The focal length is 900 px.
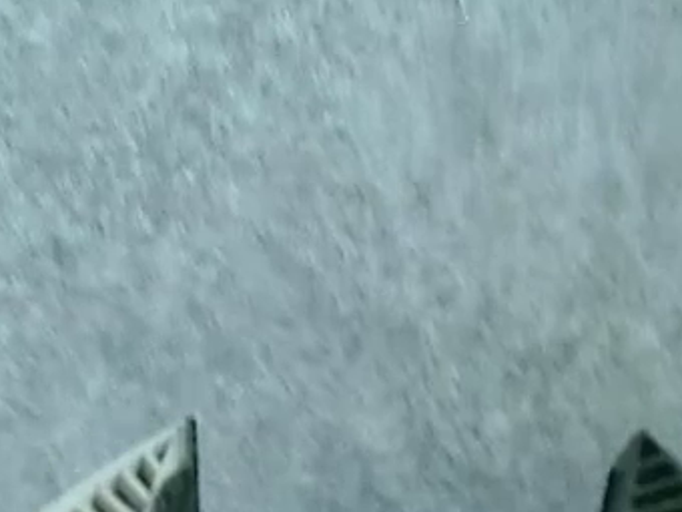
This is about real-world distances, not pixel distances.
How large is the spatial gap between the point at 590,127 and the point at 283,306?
99 millimetres

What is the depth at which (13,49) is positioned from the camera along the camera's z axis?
239 millimetres

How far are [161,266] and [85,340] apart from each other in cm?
2.7

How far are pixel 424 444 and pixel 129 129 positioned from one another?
0.112 metres

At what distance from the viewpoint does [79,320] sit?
0.726 feet

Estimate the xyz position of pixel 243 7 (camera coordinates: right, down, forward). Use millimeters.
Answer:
(-27, -69, 255)

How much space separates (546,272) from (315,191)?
0.210 ft

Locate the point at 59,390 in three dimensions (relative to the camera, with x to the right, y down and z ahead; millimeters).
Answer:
(-68, 32, 215)

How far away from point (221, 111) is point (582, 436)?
12.7 centimetres

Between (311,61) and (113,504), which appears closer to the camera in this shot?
(113,504)

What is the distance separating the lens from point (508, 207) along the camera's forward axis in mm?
245

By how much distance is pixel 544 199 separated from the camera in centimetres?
24.7

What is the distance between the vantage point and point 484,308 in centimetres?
23.5

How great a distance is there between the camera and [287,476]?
216 mm

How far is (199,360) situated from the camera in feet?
0.730

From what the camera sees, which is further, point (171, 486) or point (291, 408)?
point (291, 408)

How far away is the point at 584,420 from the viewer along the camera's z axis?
231mm

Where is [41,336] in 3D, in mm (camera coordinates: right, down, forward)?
(-74, 20, 219)

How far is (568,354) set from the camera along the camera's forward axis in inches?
9.23

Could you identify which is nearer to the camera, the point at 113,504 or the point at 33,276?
the point at 113,504

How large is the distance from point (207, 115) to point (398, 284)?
6.8 cm
